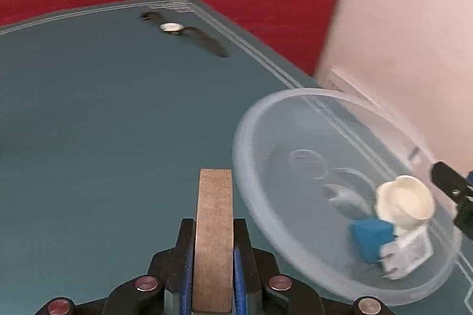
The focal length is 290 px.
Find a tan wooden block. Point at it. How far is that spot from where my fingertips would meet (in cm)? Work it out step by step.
Where the fingertips would meet: pixel (216, 227), depth: about 13.1 cm
Tan wooden block: pixel (212, 235), depth: about 10.2 cm
Ahead = object depth - fingertip depth = 10.2 - 13.1 = -2.9 cm
Right of the fingertips: about -0.1 cm
Down from the fingertips: about -0.5 cm
Straight-line distance = sqrt(ahead^2 + right^2 + down^2) = sqrt((-2.9)^2 + (-0.1)^2 + (-0.5)^2) = 2.9 cm
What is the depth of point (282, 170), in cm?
24.7
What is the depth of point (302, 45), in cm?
85.0
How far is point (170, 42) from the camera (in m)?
0.39
